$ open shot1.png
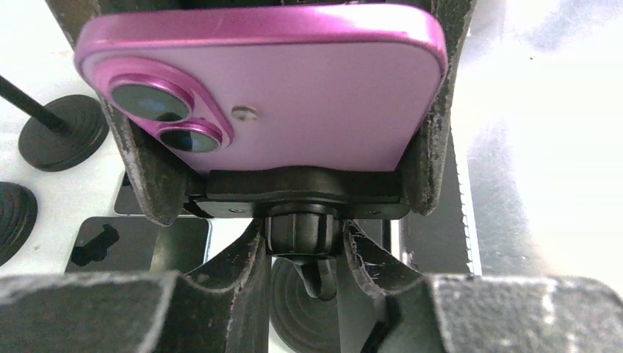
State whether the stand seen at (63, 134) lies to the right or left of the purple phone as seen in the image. left
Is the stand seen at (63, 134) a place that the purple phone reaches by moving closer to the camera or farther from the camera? farther
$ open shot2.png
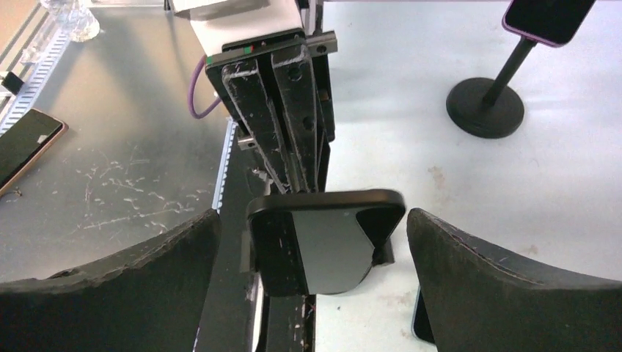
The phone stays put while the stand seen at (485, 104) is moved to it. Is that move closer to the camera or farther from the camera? closer
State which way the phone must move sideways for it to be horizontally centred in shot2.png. left
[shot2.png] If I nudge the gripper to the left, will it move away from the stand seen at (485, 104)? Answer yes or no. yes
